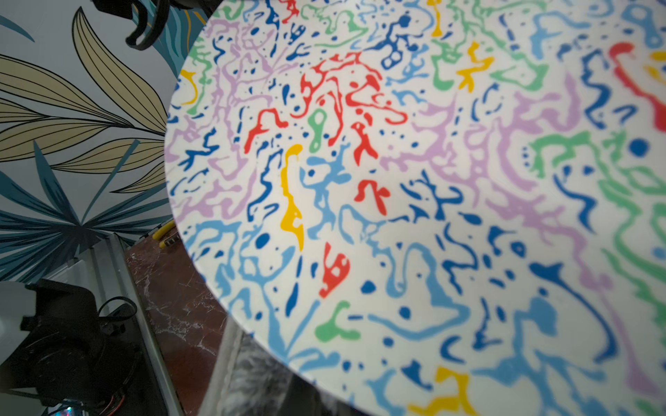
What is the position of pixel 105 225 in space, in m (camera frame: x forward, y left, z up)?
(0.505, 0.479, -0.043)

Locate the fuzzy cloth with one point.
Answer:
[248, 378]

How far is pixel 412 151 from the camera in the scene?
0.085m

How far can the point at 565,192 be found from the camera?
67 mm

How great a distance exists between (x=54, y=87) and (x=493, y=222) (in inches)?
24.17

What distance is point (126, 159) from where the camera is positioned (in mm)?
487

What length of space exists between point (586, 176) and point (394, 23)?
97 mm

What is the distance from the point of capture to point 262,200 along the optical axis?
0.087 metres

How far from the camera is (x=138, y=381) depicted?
0.988ft

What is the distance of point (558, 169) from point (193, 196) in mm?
129

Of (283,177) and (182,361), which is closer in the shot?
(283,177)

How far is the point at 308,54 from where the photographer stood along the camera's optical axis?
11.4 centimetres

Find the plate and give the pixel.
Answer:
(396, 179)

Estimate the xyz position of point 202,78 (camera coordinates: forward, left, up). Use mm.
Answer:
(121, 65, 61)

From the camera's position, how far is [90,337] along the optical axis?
0.241 m

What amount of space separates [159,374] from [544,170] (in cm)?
43.4

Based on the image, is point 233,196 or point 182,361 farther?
point 182,361

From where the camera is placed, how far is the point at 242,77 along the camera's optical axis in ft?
0.380

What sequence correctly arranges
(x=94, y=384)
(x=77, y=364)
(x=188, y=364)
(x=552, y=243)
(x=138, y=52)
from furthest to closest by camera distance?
(x=138, y=52)
(x=188, y=364)
(x=94, y=384)
(x=77, y=364)
(x=552, y=243)
